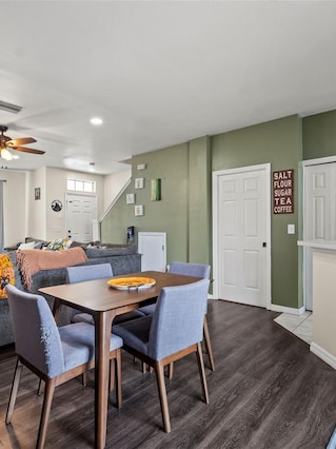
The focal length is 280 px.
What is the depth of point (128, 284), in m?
2.127
